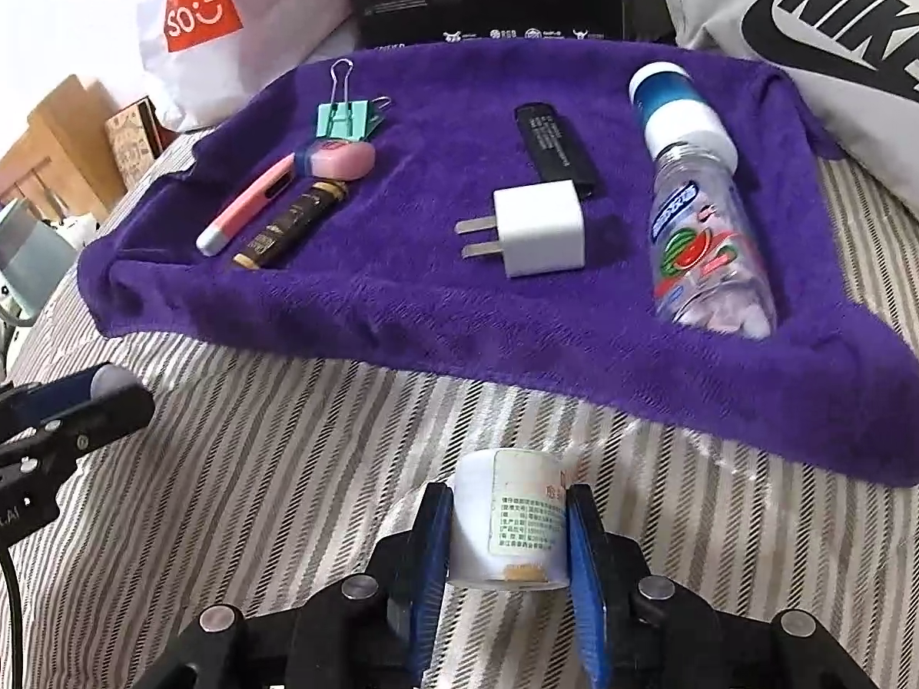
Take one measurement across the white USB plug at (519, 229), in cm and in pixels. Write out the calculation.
True span ≈ 3.2 cm
Endpoints: (514, 187), (526, 275)
Span in pixels = √((526 − 514)² + (275 − 187)²) = 89 px
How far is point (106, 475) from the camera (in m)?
0.160
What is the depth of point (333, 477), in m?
0.146
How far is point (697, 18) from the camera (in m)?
0.212
